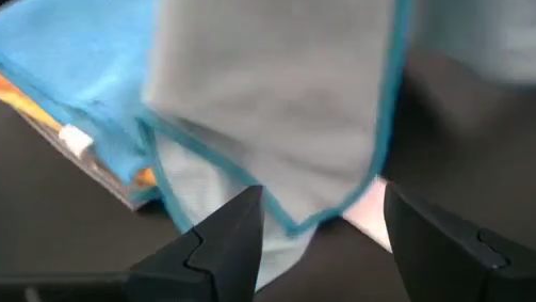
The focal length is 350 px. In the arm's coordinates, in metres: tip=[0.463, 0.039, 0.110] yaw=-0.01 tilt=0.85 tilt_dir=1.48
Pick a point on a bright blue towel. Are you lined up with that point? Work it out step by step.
Bright blue towel: pixel (65, 41)
Going straight down, the gripper lands at: (296, 260)
Offset right in the picture ≈ -0.151 m
Offset up in the picture ≈ 0.125 m
Picture right, in the arm's axes = (cos(yaw), sin(yaw)) = (cos(-0.01), sin(-0.01)) = (1.000, -0.010)
Picture up, in the arm's axes = (-sin(yaw), cos(yaw)) = (0.010, 1.000)
Move = offset right · picture right + offset up · picture up = -0.151 · (1.000, -0.010) + 0.125 · (0.010, 1.000) = (-0.150, 0.127) m
Goal = tip + move = (0.463, 0.039) + (-0.150, 0.127) = (0.313, 0.166) m
Distance to move = √((-0.150)² + 0.127²) = 0.197 m
Lined up (within 0.02 m)? 0.197 ≥ 0.02, so no
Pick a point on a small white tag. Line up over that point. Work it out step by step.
Small white tag: pixel (77, 140)
Going straight down, the gripper lands at: (296, 260)
Offset right in the picture ≈ -0.128 m
Offset up in the picture ≈ 0.058 m
Picture right, in the arm's axes = (cos(yaw), sin(yaw)) = (cos(-0.01), sin(-0.01)) = (1.000, -0.010)
Picture up, in the arm's axes = (-sin(yaw), cos(yaw)) = (0.010, 1.000)
Move = offset right · picture right + offset up · picture up = -0.128 · (1.000, -0.010) + 0.058 · (0.010, 1.000) = (-0.127, 0.059) m
Goal = tip + move = (0.463, 0.039) + (-0.127, 0.059) = (0.336, 0.098) m
Distance to move = √((-0.127)² + 0.059²) = 0.140 m
Lined up before the move (within 0.02 m)? 0.140 ≥ 0.02, so no
